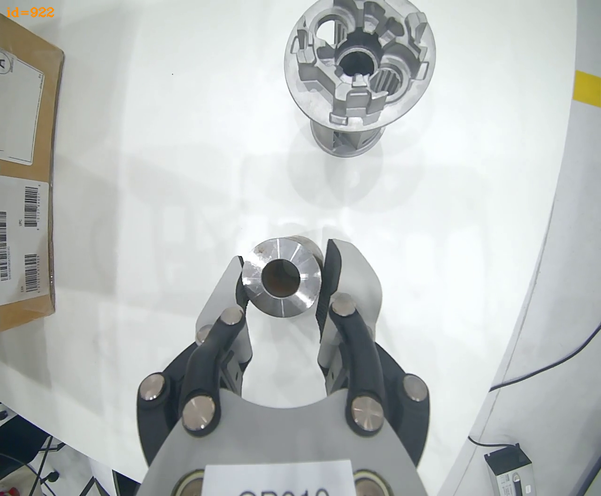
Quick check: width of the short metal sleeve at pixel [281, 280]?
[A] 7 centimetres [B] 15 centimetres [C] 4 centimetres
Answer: C
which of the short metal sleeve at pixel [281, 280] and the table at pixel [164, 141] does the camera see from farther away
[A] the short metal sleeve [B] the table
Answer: B
